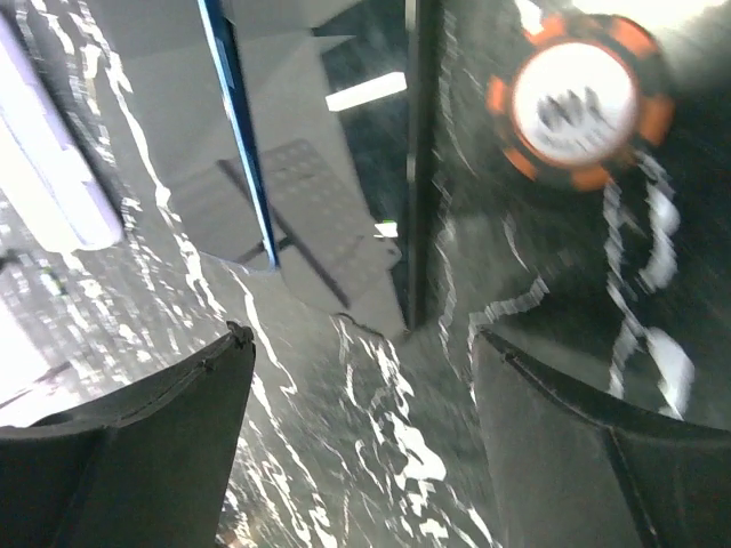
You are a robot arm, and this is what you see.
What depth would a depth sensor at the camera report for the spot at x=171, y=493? 8.6 cm
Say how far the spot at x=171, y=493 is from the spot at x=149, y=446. 1.5 cm
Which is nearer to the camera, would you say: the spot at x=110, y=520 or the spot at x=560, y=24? The spot at x=110, y=520
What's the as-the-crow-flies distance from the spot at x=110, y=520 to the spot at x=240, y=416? 6.6 cm
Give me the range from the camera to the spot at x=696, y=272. 11.0 cm
